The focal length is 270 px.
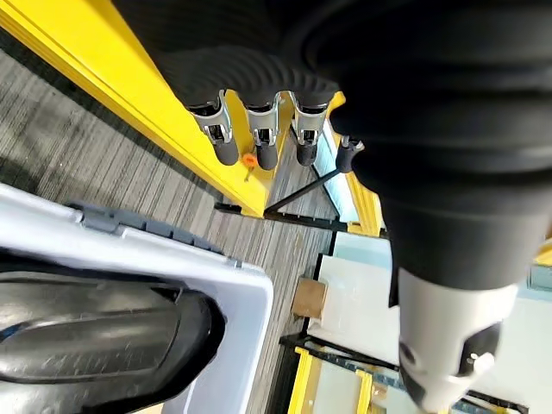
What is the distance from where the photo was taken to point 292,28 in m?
0.061

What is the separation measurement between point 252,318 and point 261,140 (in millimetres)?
300

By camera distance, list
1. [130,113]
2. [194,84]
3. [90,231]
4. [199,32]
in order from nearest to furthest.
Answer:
[199,32]
[194,84]
[90,231]
[130,113]

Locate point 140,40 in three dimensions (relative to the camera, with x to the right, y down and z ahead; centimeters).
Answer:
(-4.1, -5.3, 7.8)

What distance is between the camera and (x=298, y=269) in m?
1.575

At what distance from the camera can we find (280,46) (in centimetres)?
6.8

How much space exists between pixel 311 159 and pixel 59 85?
592mm

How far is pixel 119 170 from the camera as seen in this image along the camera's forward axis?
641 millimetres

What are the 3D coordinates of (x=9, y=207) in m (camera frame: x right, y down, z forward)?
(-0.149, -0.008, 0.148)

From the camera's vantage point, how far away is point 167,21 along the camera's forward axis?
0.069 meters

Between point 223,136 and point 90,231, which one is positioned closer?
point 223,136

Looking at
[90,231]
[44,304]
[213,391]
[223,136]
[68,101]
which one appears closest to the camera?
[223,136]

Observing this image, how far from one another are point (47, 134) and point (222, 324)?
0.491 m

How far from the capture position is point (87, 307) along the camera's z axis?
24.3cm

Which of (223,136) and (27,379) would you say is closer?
(223,136)

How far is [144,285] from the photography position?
26.9 cm

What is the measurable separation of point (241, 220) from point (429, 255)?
1030 mm

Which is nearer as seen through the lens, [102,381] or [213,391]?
[102,381]

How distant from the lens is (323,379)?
1379 millimetres

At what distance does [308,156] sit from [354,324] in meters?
1.640

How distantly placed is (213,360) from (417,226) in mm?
391

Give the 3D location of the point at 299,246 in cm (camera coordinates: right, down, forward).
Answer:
(10.3, 13.8, 156.1)

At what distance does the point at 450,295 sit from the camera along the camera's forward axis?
2.92 inches
